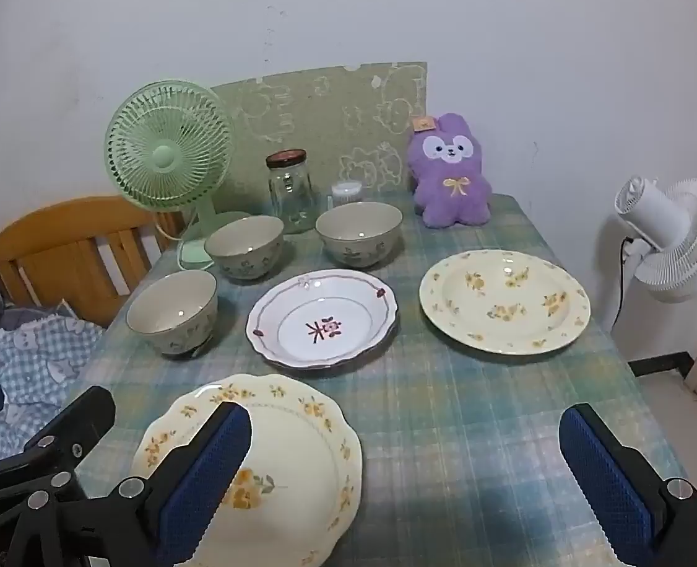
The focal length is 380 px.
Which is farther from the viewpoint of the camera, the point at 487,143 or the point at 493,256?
the point at 487,143

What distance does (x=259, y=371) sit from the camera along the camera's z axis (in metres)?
0.41

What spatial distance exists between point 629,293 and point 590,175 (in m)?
0.43

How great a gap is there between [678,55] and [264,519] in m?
1.10

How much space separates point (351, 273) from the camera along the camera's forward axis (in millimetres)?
498

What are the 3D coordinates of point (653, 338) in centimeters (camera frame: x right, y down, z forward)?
(102.2, 18.0, 97.7)

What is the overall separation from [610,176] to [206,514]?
0.94 m

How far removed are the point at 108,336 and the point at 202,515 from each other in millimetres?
543

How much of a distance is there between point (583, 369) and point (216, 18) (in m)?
0.84

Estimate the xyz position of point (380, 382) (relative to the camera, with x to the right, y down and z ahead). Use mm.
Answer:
(31, 100, 380)

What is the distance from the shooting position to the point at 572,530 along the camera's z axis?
0.21m

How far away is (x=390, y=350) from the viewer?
0.42 meters

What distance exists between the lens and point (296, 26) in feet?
1.96

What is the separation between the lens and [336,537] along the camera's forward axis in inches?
8.72

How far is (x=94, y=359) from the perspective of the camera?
0.46 m

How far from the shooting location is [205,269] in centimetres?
62.0

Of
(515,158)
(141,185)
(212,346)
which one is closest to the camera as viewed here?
(212,346)

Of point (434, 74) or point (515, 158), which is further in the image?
point (515, 158)

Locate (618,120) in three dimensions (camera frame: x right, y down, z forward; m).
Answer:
(0.572, -0.370, 0.623)

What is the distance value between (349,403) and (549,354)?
224mm

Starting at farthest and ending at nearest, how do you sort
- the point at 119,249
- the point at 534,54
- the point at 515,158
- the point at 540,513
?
the point at 119,249 → the point at 515,158 → the point at 534,54 → the point at 540,513

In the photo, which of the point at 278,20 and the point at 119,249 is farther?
the point at 119,249

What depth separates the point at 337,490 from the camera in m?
0.27
